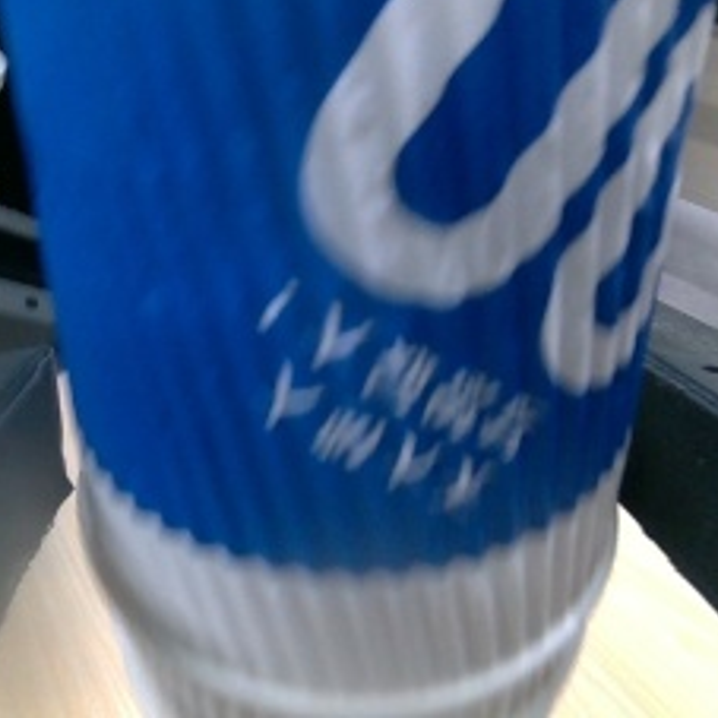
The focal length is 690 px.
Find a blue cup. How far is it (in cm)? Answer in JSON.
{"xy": [317, 276], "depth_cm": 4.6}
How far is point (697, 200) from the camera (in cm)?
154.6
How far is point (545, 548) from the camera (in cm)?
6.2
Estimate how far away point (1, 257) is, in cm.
18.1
